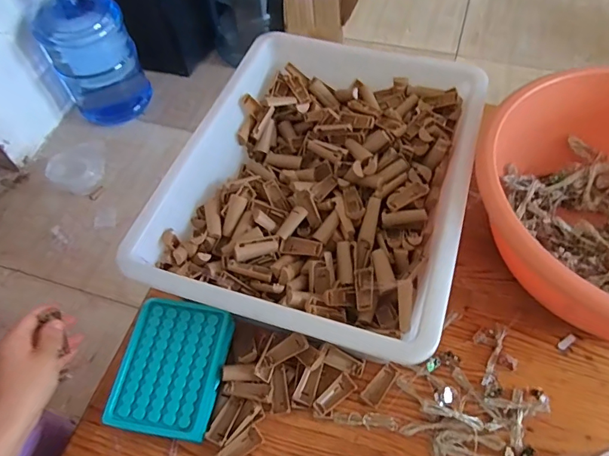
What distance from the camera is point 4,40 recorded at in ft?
4.528

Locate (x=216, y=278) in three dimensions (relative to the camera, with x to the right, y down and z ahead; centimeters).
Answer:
(-9.8, 5.6, 51.2)

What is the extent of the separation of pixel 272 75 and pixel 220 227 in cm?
26.6

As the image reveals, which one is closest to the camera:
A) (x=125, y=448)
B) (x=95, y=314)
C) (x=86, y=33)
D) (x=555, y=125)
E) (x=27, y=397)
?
(x=27, y=397)

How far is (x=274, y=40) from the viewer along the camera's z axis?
65.9 centimetres

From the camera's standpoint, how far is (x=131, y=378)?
0.469 m

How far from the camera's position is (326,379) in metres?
0.493

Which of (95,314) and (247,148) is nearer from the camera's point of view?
(247,148)

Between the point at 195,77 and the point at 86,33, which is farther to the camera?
the point at 195,77

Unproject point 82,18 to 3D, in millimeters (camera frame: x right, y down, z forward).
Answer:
(-642, -607, 1345)

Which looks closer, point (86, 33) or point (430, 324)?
point (430, 324)

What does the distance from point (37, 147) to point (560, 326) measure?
1.577m

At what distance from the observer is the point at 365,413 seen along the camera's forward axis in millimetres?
479

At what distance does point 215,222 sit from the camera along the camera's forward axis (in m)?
0.546

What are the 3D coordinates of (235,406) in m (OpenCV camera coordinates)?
(-0.071, 0.186, 0.481)

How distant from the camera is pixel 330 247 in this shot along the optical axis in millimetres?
543

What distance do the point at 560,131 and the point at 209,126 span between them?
18.06 inches

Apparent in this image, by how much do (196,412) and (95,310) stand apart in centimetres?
84.0

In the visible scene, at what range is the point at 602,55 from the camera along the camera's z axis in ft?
5.300

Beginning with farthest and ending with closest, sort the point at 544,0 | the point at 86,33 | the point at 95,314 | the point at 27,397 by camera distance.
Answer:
the point at 544,0, the point at 86,33, the point at 95,314, the point at 27,397

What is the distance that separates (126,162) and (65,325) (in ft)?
3.332

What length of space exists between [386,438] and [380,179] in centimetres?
28.7

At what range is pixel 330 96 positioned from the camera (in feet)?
2.176
